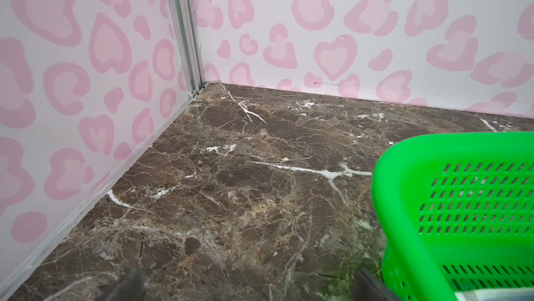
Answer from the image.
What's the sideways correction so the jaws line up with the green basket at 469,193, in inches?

7.2 inches to the right

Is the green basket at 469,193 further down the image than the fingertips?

no

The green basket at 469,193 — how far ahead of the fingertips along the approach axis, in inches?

3.2 inches

